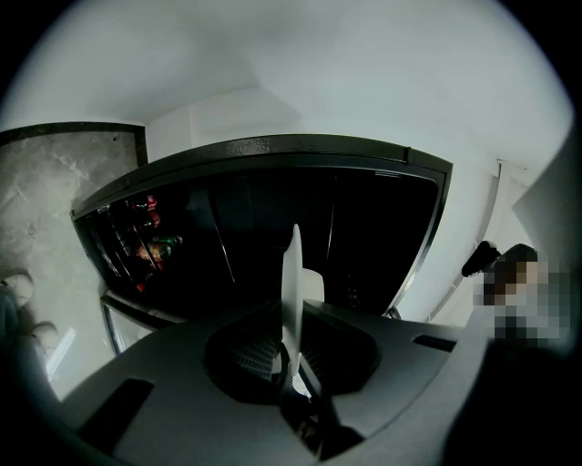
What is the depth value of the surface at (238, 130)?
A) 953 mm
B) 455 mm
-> B
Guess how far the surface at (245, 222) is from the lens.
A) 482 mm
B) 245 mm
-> A
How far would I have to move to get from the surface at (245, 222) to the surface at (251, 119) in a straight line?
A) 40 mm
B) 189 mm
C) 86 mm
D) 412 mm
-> D
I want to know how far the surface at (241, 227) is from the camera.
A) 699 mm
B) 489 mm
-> B
